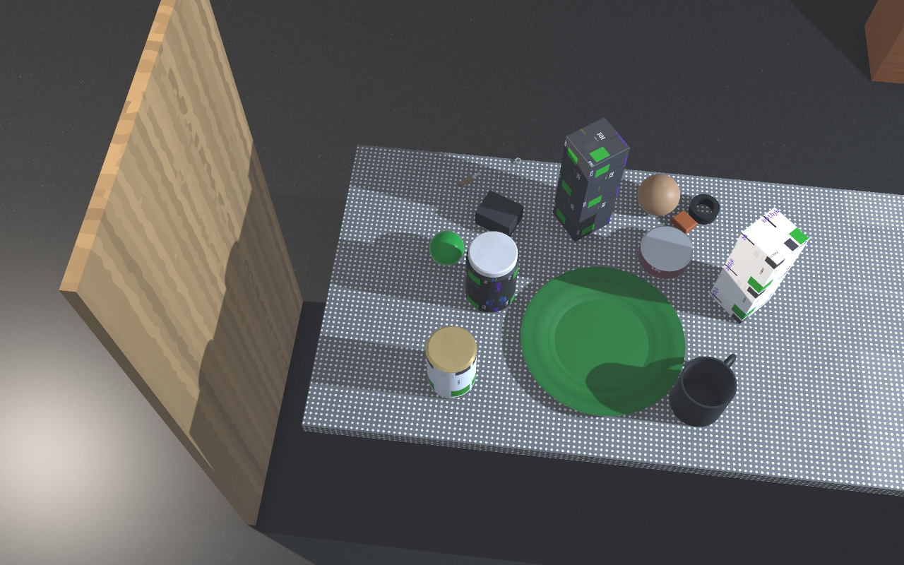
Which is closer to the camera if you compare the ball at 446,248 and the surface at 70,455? The ball at 446,248.
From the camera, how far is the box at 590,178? Approximately 4.6 ft.
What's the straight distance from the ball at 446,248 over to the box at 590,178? Approximately 0.8 ft.
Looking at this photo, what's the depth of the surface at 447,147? Approximately 8.1 ft.
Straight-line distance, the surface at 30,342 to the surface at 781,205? Approximately 5.6 ft.
